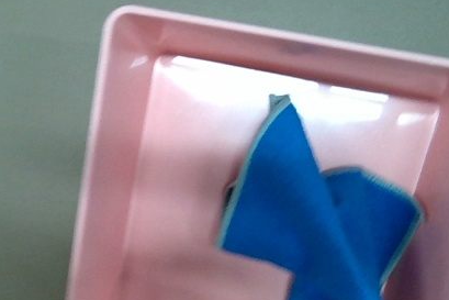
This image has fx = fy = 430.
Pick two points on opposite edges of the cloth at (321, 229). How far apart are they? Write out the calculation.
True size ≈ 14.5 cm
Opposite edges: (231, 190), (396, 262)
Size in the image = sqrt((396 - 231)^2 + (262 - 190)^2) = 180 px
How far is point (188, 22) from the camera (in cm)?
23.9
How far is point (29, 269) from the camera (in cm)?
39.2
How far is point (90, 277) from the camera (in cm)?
30.6
